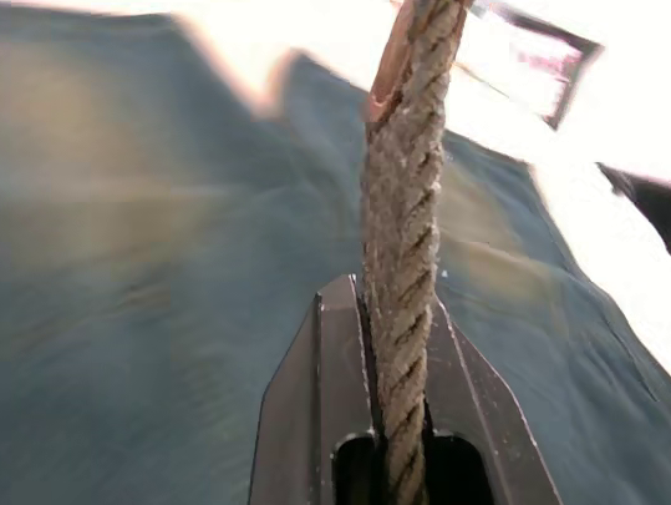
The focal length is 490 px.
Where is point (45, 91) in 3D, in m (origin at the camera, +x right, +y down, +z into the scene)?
(-0.153, -0.085, 0.255)

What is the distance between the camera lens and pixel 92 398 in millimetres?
171

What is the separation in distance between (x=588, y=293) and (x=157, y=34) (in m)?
0.373

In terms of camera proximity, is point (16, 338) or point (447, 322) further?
point (16, 338)

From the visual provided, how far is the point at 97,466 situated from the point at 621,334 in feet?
1.198

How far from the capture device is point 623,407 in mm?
317

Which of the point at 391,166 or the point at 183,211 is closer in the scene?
the point at 391,166

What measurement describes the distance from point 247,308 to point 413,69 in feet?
0.565

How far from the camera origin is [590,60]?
40.96 inches

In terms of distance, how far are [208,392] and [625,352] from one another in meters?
0.314

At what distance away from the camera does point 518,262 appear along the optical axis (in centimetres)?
36.5

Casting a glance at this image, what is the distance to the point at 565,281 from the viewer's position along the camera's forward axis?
14.93 inches

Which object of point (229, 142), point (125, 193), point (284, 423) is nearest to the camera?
point (284, 423)

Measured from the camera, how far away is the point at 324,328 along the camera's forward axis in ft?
0.239

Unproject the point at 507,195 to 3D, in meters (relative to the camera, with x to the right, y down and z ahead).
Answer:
(0.153, -0.051, 0.440)

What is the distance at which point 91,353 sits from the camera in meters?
0.180

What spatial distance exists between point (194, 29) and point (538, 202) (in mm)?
337

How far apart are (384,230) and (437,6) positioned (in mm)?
30

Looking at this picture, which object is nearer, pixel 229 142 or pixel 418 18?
pixel 418 18

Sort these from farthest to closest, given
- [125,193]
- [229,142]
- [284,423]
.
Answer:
1. [229,142]
2. [125,193]
3. [284,423]

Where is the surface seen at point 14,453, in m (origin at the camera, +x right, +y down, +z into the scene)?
(-0.101, 0.063, 0.150)

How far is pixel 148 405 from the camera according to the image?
6.98 inches

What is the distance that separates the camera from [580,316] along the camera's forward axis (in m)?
0.360
